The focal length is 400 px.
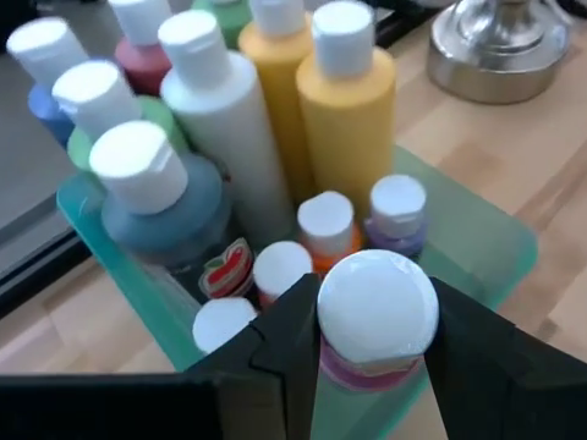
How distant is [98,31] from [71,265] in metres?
2.33

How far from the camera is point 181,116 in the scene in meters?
0.20

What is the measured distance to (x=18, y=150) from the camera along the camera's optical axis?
176.0 centimetres

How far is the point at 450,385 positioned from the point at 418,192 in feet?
0.41

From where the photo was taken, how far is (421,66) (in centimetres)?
39.2

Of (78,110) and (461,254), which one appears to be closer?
(78,110)

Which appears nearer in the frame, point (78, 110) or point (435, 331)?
point (435, 331)

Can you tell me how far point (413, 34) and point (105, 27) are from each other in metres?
2.28

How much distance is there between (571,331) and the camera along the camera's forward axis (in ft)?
0.77

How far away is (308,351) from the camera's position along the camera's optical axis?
0.08 m

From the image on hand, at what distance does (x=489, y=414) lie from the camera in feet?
0.21

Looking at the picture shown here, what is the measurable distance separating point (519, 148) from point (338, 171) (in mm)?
193

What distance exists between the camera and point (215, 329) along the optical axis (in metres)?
0.17

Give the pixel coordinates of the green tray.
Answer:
(477, 238)

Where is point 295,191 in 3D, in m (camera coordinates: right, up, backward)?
(0.002, 0.021, -0.290)

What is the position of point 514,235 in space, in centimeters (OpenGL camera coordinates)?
(12.3, -0.8, -20.8)

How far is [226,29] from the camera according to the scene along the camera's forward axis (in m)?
0.23

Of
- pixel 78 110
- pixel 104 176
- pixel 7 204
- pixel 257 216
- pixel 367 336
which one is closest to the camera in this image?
pixel 367 336

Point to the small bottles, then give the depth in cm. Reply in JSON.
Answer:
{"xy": [328, 224], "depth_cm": 18.8}
